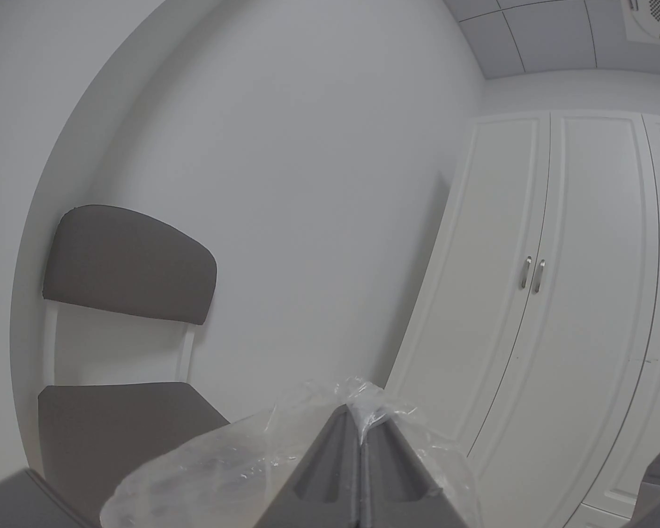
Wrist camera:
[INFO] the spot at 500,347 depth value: 61.9 centimetres
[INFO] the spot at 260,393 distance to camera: 78.1 centimetres
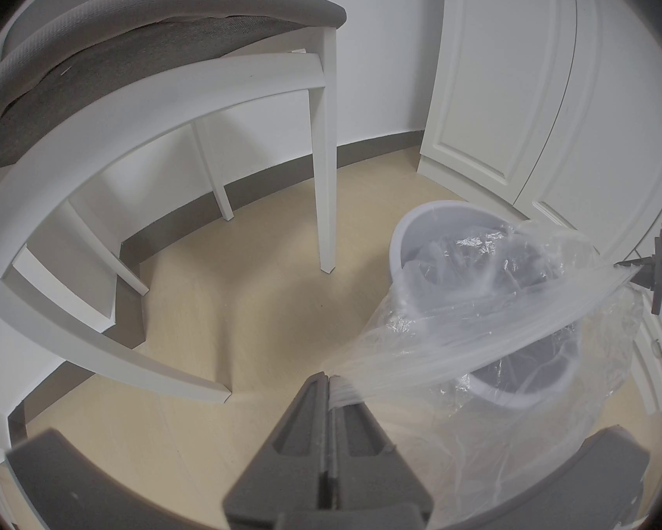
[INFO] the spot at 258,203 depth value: 63.5 centimetres
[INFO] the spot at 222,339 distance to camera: 35.2 centimetres
